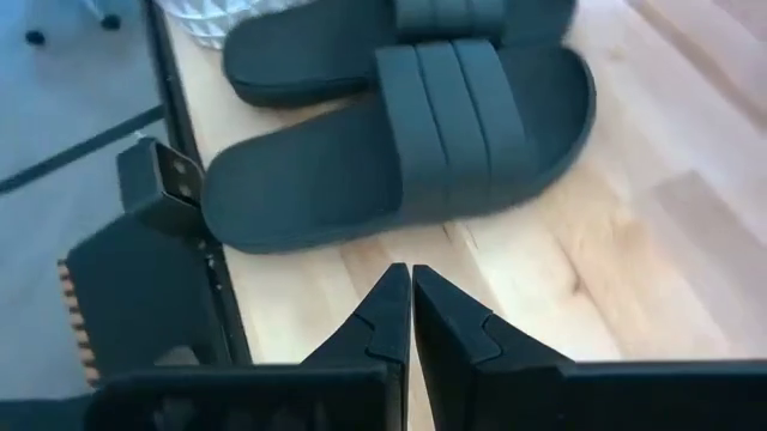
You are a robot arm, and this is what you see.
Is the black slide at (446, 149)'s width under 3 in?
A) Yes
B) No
B
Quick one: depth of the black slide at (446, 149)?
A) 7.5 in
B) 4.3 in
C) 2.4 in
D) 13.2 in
A
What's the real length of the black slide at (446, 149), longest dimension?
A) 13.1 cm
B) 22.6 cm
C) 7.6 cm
B
